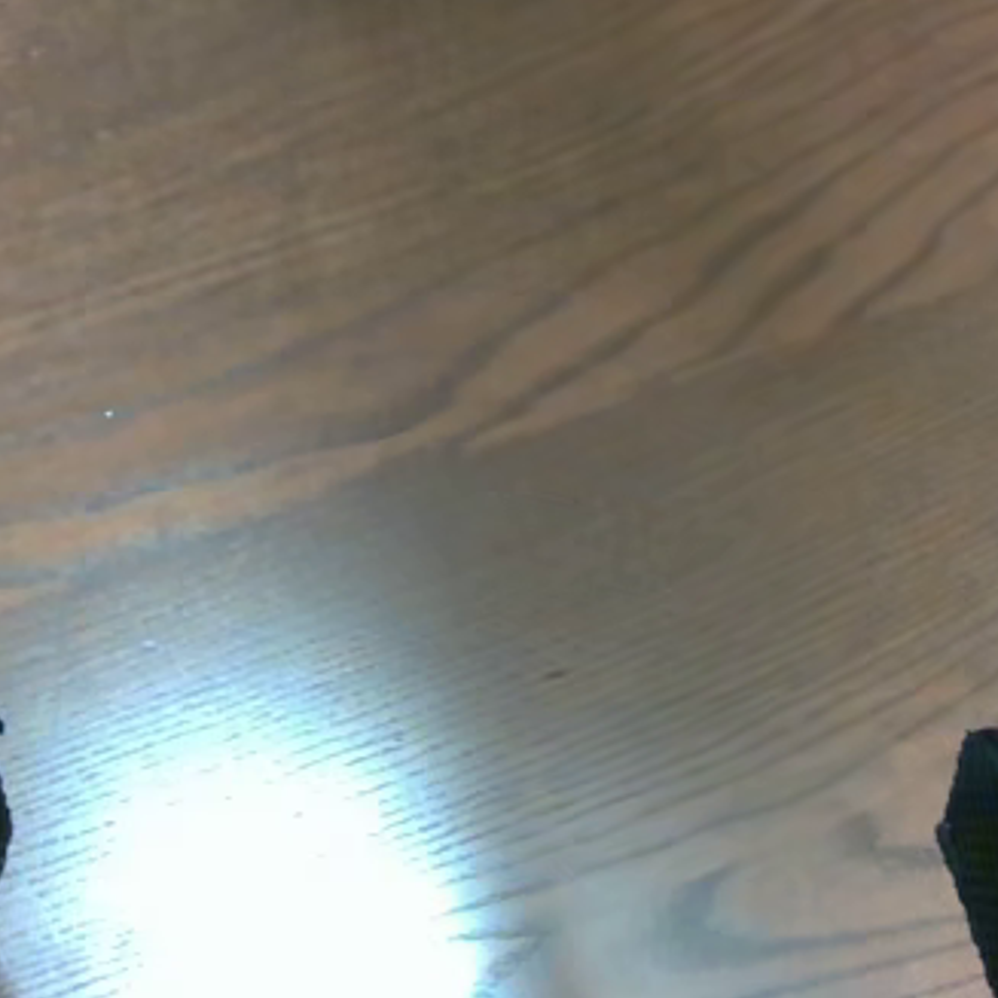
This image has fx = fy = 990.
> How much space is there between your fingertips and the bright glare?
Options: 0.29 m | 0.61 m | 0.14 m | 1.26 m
0.29 m
